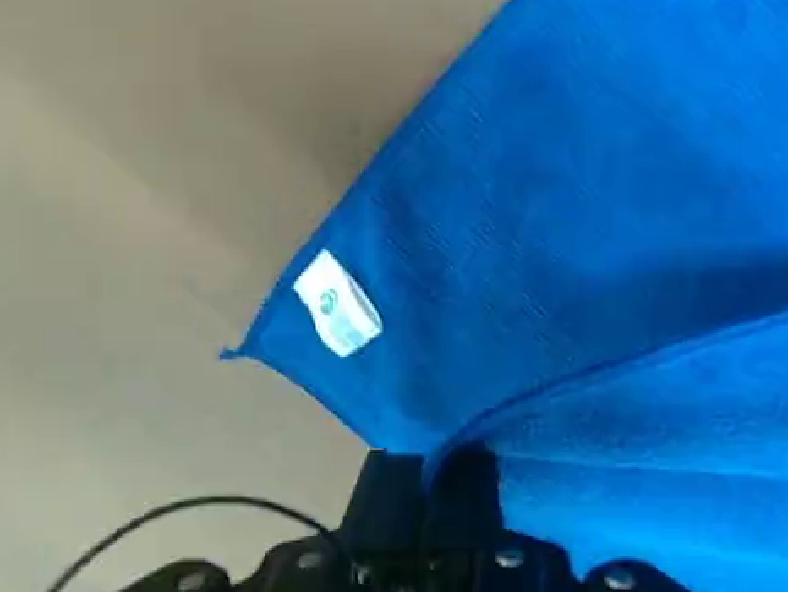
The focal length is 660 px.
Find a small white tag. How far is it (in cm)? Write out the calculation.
Position in the image: (339, 303)
Opposite edges: (308, 267), (364, 345)
Size in the image = √((364 - 308)² + (345 - 267)²) = 96 px
Actual size ≈ 3.5 cm
Depth = focal length × actual size / size in the image = 660 × 3.5 / 96 = 24.1 cm
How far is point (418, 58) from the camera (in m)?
0.199
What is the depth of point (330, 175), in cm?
22.0
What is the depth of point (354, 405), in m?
0.257
